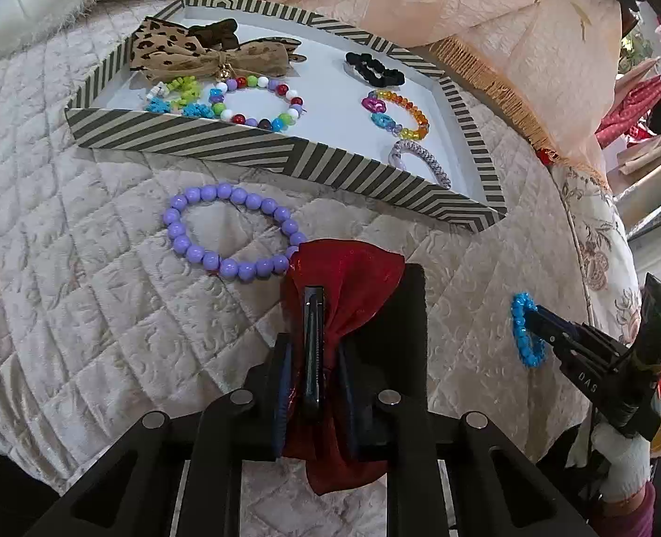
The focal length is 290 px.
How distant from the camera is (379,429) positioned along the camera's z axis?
0.223 ft

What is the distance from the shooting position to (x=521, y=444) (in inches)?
7.06

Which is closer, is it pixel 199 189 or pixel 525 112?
pixel 199 189

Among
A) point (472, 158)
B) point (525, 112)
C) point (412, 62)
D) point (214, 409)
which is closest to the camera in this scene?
point (214, 409)

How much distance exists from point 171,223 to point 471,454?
6.17 inches

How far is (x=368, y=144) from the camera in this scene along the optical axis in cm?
21.8

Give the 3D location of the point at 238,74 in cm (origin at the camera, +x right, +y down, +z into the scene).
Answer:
(-7.0, -15.6, 18.4)

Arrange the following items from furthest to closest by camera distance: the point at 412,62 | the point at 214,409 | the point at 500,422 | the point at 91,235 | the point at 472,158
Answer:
the point at 412,62, the point at 472,158, the point at 500,422, the point at 91,235, the point at 214,409

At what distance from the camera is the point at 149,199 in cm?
13.6

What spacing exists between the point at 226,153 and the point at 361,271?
0.104 meters

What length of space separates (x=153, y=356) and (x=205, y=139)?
0.384ft

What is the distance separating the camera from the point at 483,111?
38.4 centimetres

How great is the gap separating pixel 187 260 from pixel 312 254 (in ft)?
0.210

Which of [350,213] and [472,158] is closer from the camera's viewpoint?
[350,213]

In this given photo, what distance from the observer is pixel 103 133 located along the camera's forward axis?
118 millimetres

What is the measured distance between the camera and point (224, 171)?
16.0 centimetres

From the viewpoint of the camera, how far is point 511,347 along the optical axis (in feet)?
0.677

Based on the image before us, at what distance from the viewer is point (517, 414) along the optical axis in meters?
0.186

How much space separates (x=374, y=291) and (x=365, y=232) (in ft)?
0.236

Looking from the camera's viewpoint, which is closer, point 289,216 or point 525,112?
point 289,216

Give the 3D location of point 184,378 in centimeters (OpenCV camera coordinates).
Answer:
(-6.6, 5.0, 11.2)

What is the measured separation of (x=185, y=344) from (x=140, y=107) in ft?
0.555

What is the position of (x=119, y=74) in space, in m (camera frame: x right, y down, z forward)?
(-0.156, -0.150, 0.136)
